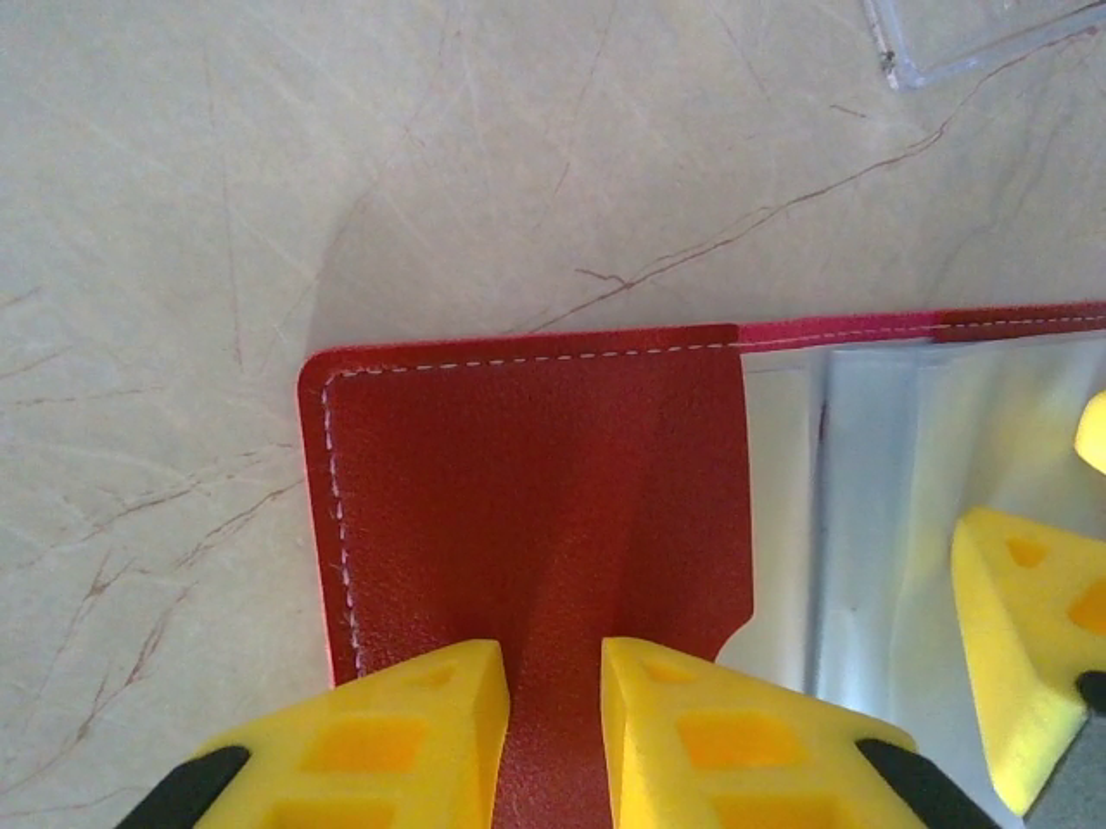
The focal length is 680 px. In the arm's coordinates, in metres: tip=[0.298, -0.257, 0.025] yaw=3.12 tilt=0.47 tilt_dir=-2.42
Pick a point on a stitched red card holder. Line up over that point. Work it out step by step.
Stitched red card holder: at (536, 493)
Where the gripper would land: (541, 662)
Gap right in the image ≈ -0.001 m
Gap up in the image ≈ 0.025 m
Image right, in the arm's axes = (cos(yaw), sin(yaw)) = (cos(3.12), sin(3.12)) = (-1.000, 0.022)
Image up, in the arm's axes = (-sin(yaw), cos(yaw)) = (-0.022, -1.000)
Move = gap right × image right + gap up × image up = -0.001 × (-1.000, 0.022) + 0.025 × (-0.022, -1.000) = (0.000, -0.025) m
New position = tip + move = (0.298, -0.257) + (0.000, -0.025) = (0.298, -0.282) m
Length of the move = √(0.000² + (-0.025)²) = 0.025 m
Lined up before the move (within 0.02 m)? 0.025 ≥ 0.02, so no
